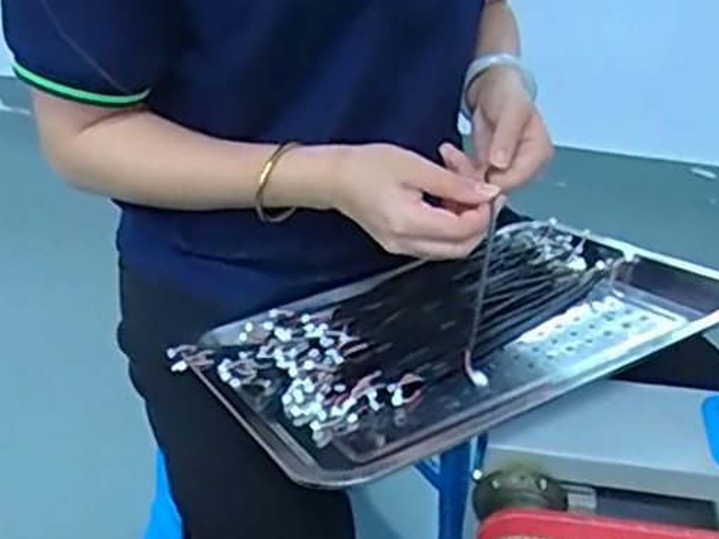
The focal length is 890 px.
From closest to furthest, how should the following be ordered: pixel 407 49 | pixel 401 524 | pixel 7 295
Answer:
pixel 407 49 → pixel 401 524 → pixel 7 295

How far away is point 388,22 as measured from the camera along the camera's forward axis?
2.438 ft

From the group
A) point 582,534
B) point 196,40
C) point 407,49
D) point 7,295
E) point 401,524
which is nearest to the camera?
point 582,534

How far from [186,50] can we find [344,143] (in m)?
0.15

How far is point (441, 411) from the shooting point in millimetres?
644

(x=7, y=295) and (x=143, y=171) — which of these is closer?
(x=143, y=171)

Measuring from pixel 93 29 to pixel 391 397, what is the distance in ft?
1.21

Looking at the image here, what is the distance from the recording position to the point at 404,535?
127.1cm

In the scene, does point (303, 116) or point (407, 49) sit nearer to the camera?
point (303, 116)

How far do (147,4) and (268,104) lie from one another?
12.0 centimetres

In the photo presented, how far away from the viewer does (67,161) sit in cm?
73.7

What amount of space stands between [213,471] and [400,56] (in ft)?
1.26

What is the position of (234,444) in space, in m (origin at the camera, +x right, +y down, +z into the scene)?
(-0.103, 0.144, 0.731)

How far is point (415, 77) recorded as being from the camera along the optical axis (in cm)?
78.4

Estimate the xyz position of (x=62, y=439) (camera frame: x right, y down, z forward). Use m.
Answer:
(-0.435, 0.250, 1.299)

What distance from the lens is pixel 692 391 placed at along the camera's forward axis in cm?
65.8

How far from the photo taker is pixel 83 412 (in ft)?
4.30

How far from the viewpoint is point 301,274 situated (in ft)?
2.65

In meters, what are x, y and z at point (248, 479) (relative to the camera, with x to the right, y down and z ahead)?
(-0.090, 0.172, 0.725)

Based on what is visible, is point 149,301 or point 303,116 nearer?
point 303,116

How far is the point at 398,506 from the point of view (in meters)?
1.28

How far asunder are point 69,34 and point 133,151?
102 millimetres

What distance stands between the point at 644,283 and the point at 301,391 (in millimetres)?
317
